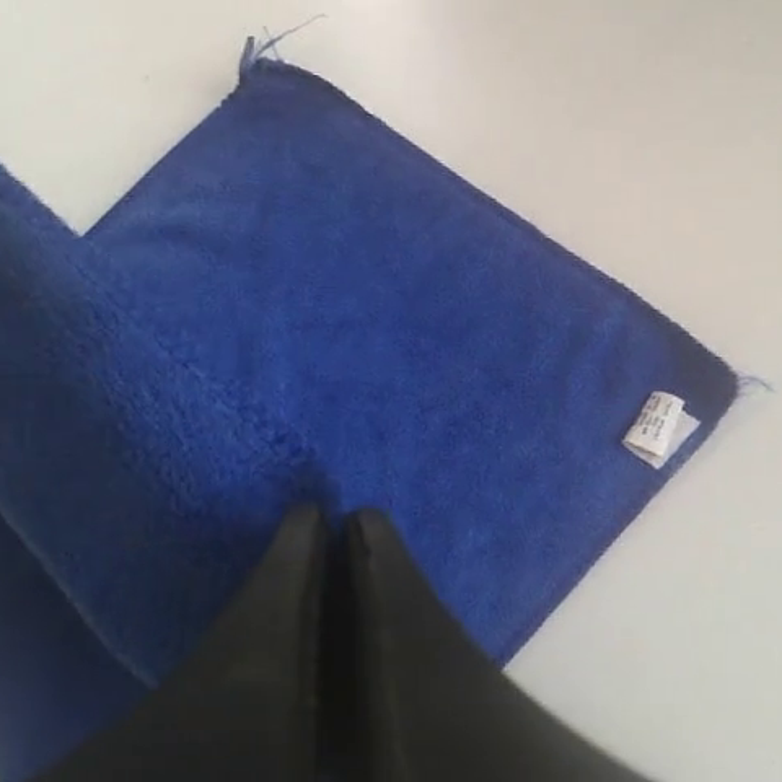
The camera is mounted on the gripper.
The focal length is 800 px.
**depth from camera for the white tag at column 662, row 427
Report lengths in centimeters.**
32.2 centimeters

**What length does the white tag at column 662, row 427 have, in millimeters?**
29 millimeters

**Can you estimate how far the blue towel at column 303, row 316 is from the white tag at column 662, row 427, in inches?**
6.1 inches

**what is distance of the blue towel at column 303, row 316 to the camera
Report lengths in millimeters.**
359 millimeters

